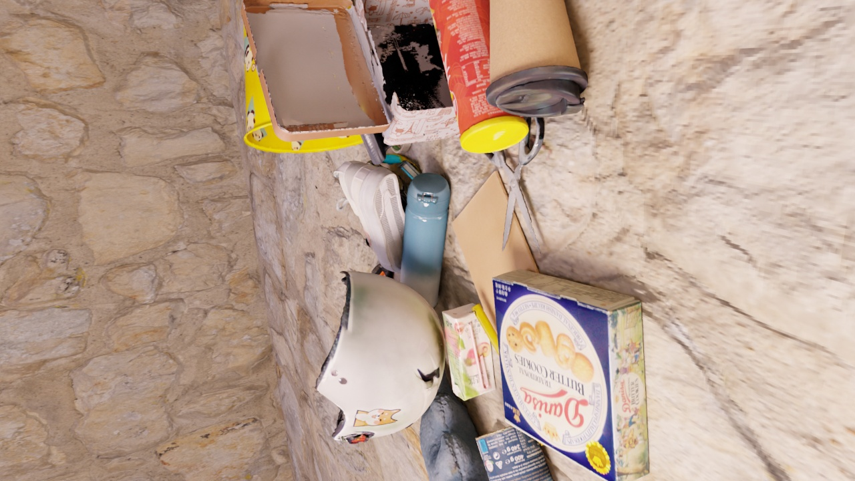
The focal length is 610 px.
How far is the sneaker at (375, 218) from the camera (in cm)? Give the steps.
Edge pixels: (342, 163), (399, 273)
Physical size across the line of sight: about 18.5 cm
Size in pixels = sqrt((399 - 342)^2 + (273 - 163)^2) = 124 px
Depth = focal length * physical size / size in pixels = 610 * 18.5 / 124 = 91.0 cm
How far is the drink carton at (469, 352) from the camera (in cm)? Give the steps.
Edge pixels: (462, 305), (478, 396)
Physical size across the line of sight: about 12.7 cm
Size in pixels = sqrt((478 - 462)^2 + (396 - 305)^2) = 92 px
Depth = focal length * physical size / size in pixels = 610 * 12.7 / 92 = 84.2 cm
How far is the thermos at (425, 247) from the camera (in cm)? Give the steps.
Edge pixels: (432, 173), (421, 296)
Physical size across the line of sight: about 18.5 cm
Size in pixels = sqrt((432 - 421)^2 + (296 - 173)^2) = 123 px
Depth = focal length * physical size / size in pixels = 610 * 18.5 / 123 = 91.7 cm
